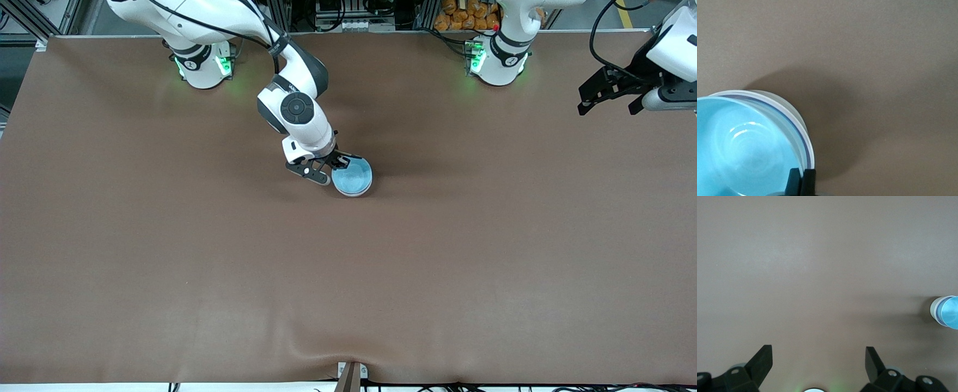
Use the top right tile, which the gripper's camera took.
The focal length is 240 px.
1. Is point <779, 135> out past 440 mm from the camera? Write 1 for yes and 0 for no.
0
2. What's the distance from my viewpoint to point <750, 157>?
about 20.2 cm
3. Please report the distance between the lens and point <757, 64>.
about 20.7 cm
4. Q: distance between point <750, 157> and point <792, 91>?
about 6.8 cm
